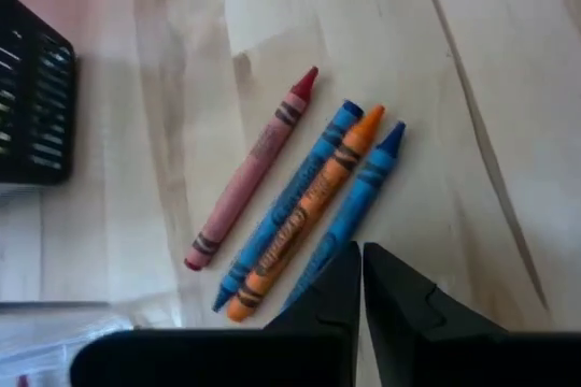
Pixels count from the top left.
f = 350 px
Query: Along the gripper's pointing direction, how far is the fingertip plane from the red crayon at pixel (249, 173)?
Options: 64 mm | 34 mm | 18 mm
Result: 34 mm
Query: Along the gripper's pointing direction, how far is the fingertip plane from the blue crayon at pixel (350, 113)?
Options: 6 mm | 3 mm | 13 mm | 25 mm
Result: 25 mm
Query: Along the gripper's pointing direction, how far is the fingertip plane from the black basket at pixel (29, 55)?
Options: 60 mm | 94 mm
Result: 94 mm
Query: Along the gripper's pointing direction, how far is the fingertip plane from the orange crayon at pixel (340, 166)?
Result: 17 mm.
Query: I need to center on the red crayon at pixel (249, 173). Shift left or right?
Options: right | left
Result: left
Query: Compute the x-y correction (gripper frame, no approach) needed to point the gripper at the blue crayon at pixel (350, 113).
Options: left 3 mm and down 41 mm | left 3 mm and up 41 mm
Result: left 3 mm and up 41 mm
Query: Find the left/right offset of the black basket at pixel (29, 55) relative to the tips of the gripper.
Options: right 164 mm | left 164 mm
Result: left 164 mm
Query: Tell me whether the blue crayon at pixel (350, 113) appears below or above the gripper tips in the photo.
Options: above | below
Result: above
